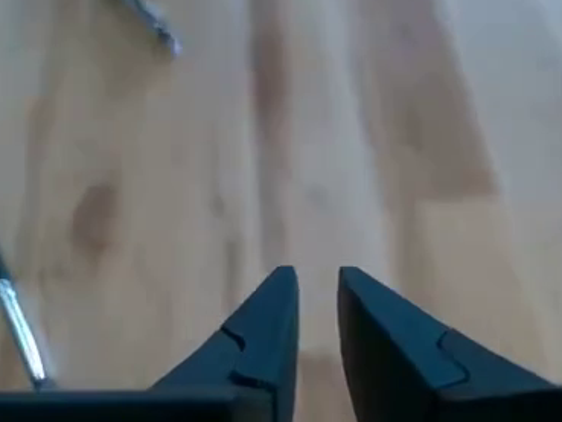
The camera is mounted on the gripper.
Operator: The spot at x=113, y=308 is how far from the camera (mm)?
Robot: Approximately 175 millimetres.
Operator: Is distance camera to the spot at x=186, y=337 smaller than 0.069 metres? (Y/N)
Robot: N.
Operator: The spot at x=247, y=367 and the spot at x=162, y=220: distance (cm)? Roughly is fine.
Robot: Approximately 13 centimetres.
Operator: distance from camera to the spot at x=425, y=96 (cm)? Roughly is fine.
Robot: Approximately 20 centimetres.
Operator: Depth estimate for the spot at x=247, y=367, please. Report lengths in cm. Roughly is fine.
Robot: Approximately 6 centimetres.
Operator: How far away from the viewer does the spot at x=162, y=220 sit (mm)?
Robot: Approximately 189 millimetres.
